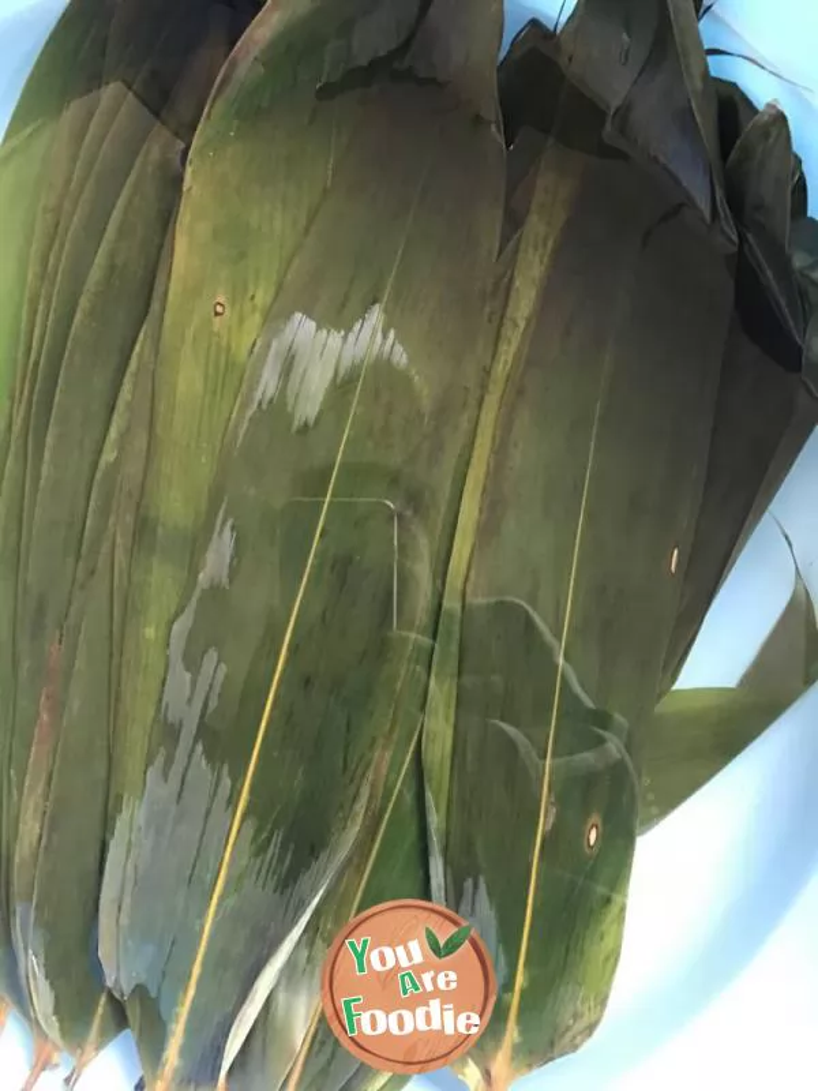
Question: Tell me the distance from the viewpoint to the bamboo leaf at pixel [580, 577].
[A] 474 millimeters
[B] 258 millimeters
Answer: A

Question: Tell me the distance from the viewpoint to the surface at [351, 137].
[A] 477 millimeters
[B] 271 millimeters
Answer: A

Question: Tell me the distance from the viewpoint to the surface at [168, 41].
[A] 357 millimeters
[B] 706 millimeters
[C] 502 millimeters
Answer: C

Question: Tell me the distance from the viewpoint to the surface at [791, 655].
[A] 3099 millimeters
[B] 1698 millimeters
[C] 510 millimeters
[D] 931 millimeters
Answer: C

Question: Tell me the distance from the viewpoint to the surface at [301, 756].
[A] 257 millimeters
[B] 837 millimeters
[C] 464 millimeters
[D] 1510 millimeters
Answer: C

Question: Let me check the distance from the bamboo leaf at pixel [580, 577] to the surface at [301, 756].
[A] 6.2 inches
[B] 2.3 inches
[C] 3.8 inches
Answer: C

